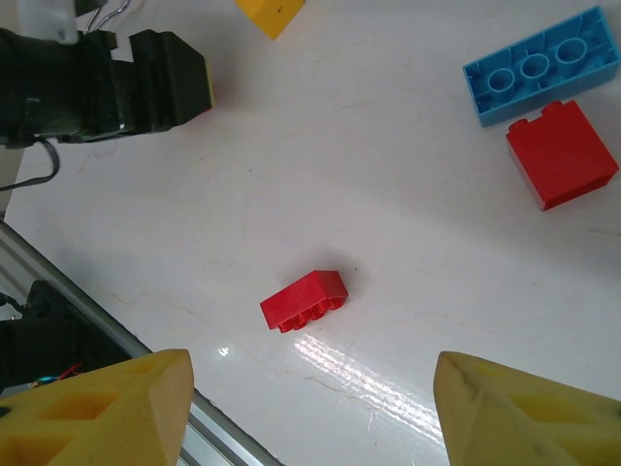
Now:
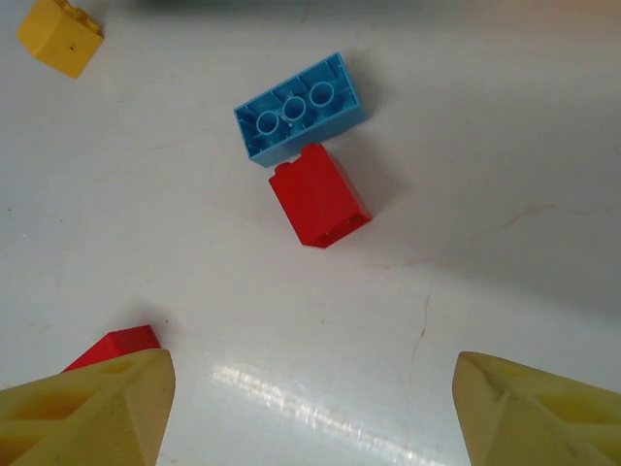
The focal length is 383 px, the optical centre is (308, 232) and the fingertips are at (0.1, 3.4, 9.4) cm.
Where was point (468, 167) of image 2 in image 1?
out of view
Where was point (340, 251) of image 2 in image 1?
[563, 214]
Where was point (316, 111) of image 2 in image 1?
[555, 69]
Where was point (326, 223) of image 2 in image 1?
[575, 181]
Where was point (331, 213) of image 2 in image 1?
[582, 170]
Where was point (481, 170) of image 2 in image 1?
out of view
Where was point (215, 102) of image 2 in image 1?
[423, 63]
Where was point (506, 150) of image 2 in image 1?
out of view
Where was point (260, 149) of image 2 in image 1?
[491, 106]
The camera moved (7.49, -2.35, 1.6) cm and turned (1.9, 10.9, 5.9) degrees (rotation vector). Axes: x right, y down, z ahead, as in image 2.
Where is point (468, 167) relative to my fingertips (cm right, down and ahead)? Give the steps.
In image 1: out of view, so can't triangulate
Estimated depth ≈ 18.5 cm
Right of the camera = (x − centre x) × depth / focal length = (468 − 308) × 18.5 / 383 = 7.7 cm
Down from the camera = (y − centre y) × depth / focal length = (167 − 232) × 18.5 / 383 = -3.1 cm
Offset = (right, down, depth) − fingertips = (7.7, -3.1, 18.5) − (0.1, 3.4, 9.4) = (7.6, -6.5, 9.1) cm
Would the fingertips close on that exact spot? no
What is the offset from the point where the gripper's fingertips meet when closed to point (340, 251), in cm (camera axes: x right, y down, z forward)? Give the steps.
In image 1: (563, 214)
Lens distortion: small
With the camera's turn undone = (563, 214) rotated by (-1.9, -10.9, -5.9) degrees = (466, 208)
Parallax in x = 466 − 340 = 126 px
Pixels from centre = 466 − 308 = 158 px
Depth = (focal length × move right − pixels from centre × move ahead) / parallax = (383 × 7.49 − 158 × 1.6) / 126 = (2868.67 − 252.8) / 126 = 2615.87 / 126 = 20.8 cm
Right of the camera = (x − centre x) × depth / focal length = (340 − 308) × 20.8 / 383 = 1.7 cm
Down from the camera = (y − centre y) × depth / focal length = (251 − 232) × 20.8 / 383 = 1.0 cm
Offset = (right, down, depth) − fingertips = (1.7, 1.0, 20.8) − (0.1, 3.4, 9.4) = (1.6, -2.4, 11.4) cm
Would the fingertips close on that exact spot? no
